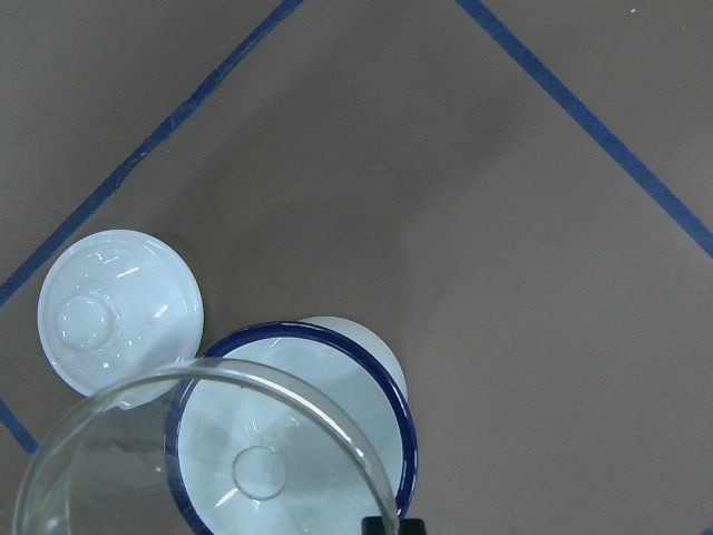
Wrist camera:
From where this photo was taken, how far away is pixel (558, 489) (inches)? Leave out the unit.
11.8
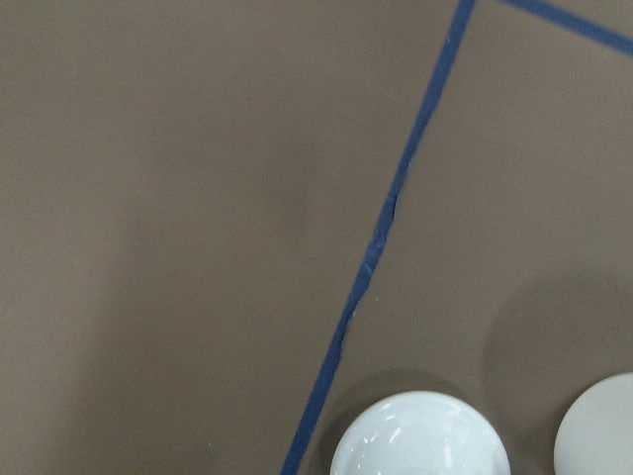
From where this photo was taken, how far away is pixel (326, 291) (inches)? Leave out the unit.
10.9
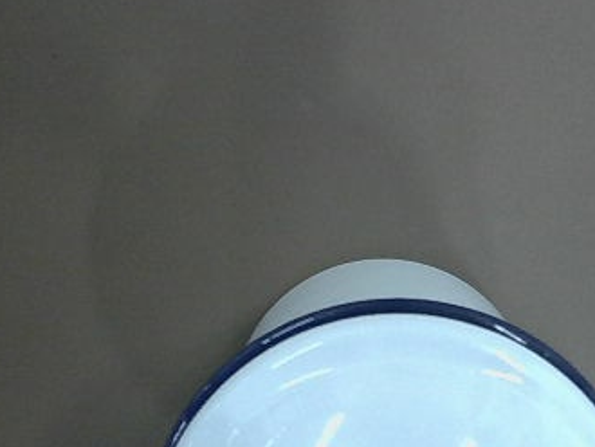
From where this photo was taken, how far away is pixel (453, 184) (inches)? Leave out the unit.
10.7
